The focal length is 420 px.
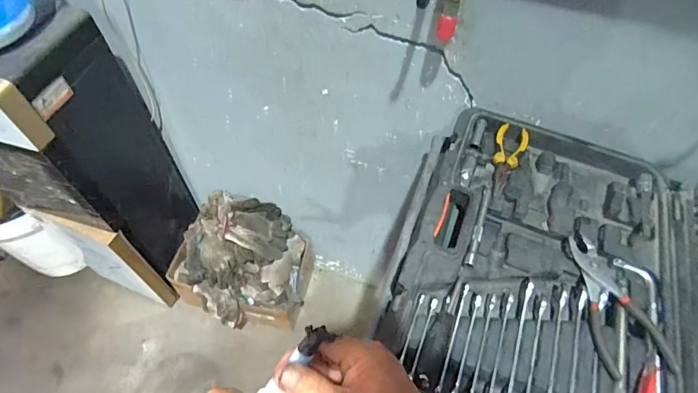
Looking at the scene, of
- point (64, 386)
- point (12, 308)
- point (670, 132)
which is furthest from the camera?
point (12, 308)

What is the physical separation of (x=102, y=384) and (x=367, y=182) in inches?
43.70

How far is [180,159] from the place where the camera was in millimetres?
1335

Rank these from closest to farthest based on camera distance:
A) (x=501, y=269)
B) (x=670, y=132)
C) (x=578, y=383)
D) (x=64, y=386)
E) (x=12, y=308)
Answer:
1. (x=578, y=383)
2. (x=501, y=269)
3. (x=670, y=132)
4. (x=64, y=386)
5. (x=12, y=308)

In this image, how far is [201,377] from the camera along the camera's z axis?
1432mm

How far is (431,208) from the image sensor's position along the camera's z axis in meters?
0.647

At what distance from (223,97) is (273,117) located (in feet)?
0.428

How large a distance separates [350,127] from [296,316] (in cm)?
83.4

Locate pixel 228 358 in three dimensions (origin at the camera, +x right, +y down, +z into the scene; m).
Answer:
(-0.415, 0.557, 1.452)

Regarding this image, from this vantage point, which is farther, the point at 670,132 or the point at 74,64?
the point at 74,64

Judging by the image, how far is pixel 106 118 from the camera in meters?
0.977

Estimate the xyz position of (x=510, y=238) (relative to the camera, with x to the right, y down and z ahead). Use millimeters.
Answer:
(237, 62, 621)

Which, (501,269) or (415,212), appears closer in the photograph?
(501,269)

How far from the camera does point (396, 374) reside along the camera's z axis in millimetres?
306

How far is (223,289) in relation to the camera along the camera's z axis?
1.305 meters

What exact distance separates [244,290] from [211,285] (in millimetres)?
108

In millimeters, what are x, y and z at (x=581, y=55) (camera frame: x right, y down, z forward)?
(357, -217, 648)

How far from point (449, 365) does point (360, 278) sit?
3.489 ft

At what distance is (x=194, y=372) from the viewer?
1438 millimetres

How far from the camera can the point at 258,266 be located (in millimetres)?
1329

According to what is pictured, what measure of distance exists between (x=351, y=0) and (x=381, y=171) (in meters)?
0.445

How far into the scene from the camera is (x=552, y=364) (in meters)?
0.530

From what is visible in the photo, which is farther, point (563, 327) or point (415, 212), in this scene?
point (415, 212)
